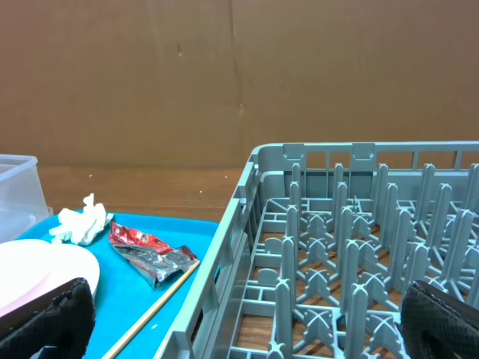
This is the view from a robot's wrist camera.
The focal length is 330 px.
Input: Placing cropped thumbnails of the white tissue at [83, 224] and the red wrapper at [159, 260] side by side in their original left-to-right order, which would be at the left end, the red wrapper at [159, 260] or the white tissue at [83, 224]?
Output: The white tissue.
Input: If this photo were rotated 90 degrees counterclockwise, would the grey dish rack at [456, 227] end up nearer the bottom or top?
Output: Top.
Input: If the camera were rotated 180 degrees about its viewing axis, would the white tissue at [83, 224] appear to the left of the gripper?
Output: No.
